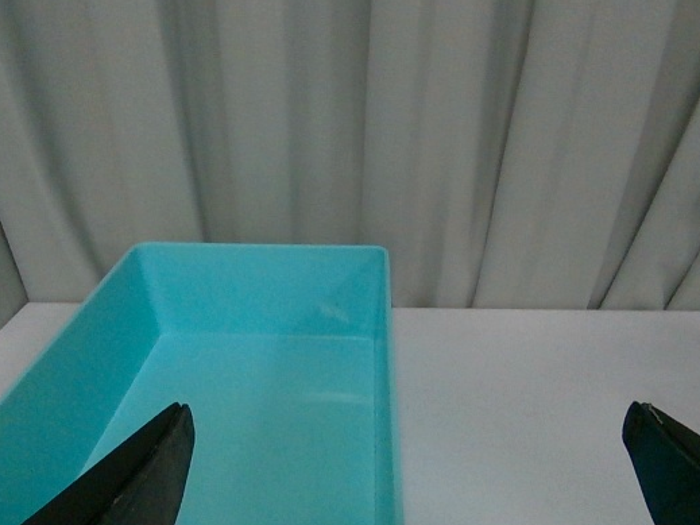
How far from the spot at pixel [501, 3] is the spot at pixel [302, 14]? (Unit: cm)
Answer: approx. 16.2 cm
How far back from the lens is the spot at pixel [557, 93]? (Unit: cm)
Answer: approx. 46.5 cm
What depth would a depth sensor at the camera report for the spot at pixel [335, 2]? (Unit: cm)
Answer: approx. 45.0 cm
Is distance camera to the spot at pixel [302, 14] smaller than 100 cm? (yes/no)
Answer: yes
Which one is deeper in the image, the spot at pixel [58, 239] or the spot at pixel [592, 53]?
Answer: the spot at pixel [58, 239]
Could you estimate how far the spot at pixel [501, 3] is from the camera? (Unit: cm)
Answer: approx. 44.7 cm
